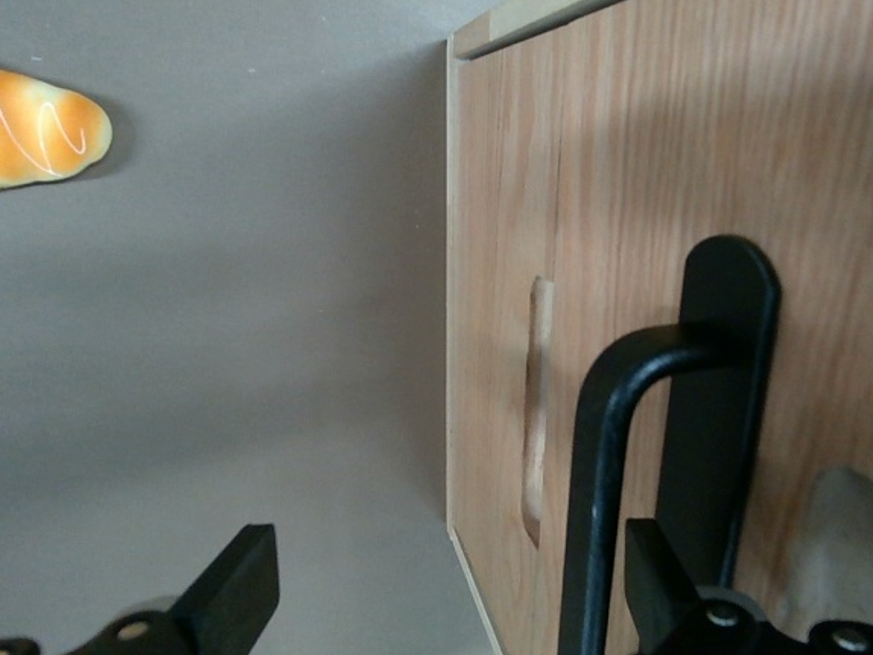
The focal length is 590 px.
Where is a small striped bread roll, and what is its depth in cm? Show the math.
Location: (46, 126)
Endpoints: (57, 87), (57, 181)
Size in pixels = 181 - 87 = 94 px
Actual size: about 4.4 cm
Distance = focal length * actual size / size in pixels = 590 * 4.4 / 94 = 27.6 cm
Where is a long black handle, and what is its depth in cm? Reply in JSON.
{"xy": [595, 459], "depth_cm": 12.7}
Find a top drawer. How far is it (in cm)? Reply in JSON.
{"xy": [850, 245], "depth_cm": 10.0}
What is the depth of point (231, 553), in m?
0.127
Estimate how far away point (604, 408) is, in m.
0.124
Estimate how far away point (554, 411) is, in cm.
23.5
